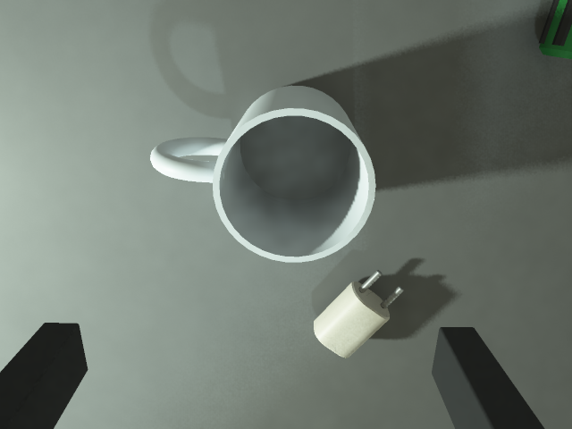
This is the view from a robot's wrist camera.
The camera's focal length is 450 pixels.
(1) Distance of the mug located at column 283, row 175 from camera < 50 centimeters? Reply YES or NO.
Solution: YES
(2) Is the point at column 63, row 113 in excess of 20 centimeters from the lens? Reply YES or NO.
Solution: YES
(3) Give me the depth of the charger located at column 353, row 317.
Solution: Approx. 28.4 centimeters
